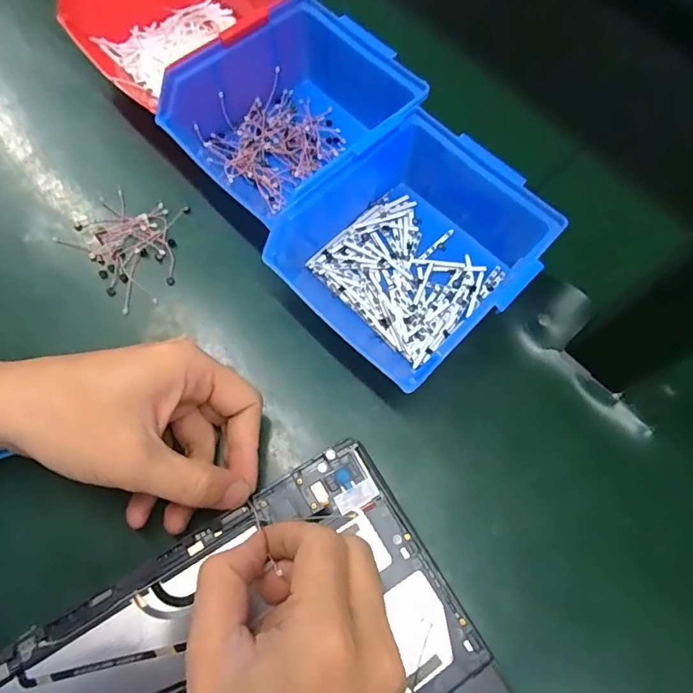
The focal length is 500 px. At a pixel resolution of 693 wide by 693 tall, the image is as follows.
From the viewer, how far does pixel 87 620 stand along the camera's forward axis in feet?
0.774

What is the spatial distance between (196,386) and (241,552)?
8.1 cm

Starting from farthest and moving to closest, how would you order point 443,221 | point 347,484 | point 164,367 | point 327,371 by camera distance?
1. point 443,221
2. point 327,371
3. point 347,484
4. point 164,367

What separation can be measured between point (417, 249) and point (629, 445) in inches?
7.16

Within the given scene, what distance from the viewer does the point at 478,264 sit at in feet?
1.127

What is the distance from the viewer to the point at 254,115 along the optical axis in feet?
1.225

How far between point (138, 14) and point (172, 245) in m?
0.197

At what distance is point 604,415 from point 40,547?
0.336 metres

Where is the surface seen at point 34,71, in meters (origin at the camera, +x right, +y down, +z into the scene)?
(-0.244, -0.215, 0.393)

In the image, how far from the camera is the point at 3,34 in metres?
0.402

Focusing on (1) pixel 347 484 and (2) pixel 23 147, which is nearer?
(1) pixel 347 484

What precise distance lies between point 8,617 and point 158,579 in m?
0.088

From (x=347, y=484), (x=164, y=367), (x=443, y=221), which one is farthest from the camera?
(x=443, y=221)

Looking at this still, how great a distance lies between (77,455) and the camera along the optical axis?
0.213m

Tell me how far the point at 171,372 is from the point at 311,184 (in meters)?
0.132

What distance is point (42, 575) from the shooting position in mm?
268

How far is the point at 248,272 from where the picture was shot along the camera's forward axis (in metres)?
0.337

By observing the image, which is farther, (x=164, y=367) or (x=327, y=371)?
(x=327, y=371)

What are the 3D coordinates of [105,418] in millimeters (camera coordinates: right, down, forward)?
(-104, 31, 216)

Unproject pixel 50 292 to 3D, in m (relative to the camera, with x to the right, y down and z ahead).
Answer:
(-0.192, -0.035, 0.325)

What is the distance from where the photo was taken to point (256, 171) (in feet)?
1.166

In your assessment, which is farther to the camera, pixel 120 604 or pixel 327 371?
pixel 327 371

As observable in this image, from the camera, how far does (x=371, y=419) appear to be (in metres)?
0.308
